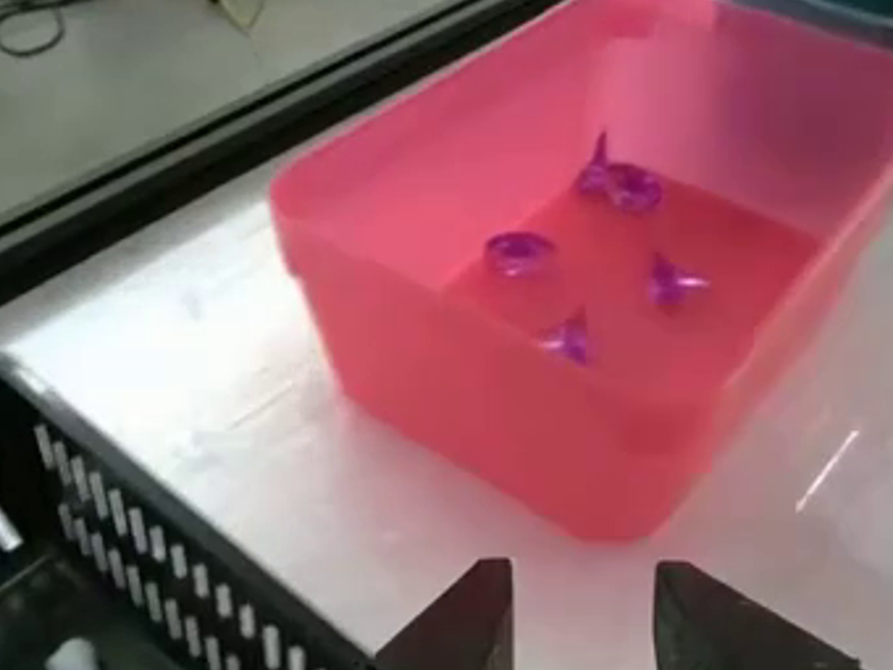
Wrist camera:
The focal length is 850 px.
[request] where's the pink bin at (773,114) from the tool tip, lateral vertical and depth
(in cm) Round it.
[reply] 8 to the right / 6 up / 22 forward
